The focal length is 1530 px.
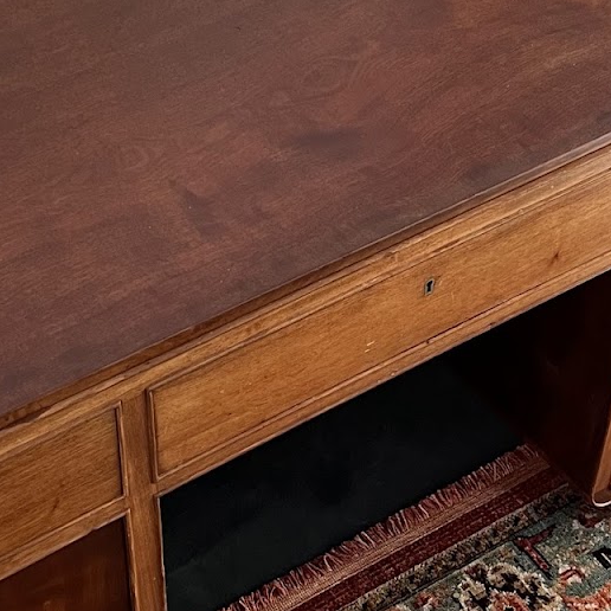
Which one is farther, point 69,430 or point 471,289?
point 471,289

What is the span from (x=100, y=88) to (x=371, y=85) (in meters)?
0.22

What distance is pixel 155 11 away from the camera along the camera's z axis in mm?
1326

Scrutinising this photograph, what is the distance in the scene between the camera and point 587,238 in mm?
1336

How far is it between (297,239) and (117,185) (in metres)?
0.15

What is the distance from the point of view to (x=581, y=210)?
1.30m

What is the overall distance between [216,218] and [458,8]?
0.34 m

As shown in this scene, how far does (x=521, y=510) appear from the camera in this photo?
1.79 metres

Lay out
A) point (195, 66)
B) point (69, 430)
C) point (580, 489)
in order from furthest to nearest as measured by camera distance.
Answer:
point (580, 489), point (195, 66), point (69, 430)

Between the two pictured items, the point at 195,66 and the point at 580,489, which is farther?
the point at 580,489

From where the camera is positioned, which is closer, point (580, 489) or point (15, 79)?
point (15, 79)

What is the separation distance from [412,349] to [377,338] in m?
0.06

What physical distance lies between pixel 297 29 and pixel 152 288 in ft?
1.07

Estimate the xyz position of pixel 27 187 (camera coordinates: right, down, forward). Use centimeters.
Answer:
(-22, -9, 117)

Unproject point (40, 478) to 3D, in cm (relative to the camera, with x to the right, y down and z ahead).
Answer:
(-19, 13, 110)

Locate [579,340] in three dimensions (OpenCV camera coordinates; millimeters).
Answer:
(281, 35, 1600)

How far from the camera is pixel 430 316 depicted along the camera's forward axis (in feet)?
4.16

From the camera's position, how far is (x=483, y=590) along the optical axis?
171 centimetres

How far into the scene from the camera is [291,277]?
1111 millimetres

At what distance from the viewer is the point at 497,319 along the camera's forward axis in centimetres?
133

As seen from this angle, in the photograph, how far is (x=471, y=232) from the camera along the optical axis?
1.21 metres

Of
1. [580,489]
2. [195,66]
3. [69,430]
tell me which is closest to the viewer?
[69,430]

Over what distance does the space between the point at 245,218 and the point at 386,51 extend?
0.24 metres
